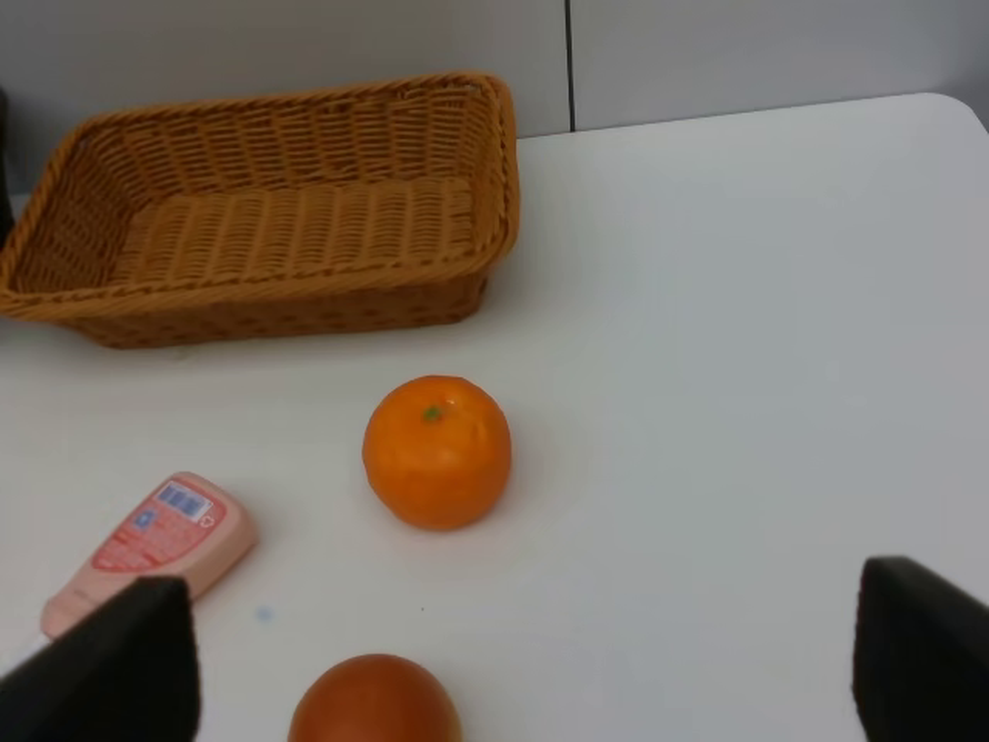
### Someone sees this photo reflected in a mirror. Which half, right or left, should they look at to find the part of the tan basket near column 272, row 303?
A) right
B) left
A)

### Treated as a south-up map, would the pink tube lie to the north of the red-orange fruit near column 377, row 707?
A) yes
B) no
B)

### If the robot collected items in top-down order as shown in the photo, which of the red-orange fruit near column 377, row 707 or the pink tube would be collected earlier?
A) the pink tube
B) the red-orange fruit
A)

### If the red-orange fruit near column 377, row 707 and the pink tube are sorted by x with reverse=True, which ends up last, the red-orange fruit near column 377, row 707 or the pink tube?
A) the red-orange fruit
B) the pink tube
B)

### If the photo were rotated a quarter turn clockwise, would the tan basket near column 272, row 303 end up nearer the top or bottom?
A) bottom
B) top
B)

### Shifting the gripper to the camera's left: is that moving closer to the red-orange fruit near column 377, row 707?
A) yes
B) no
A)

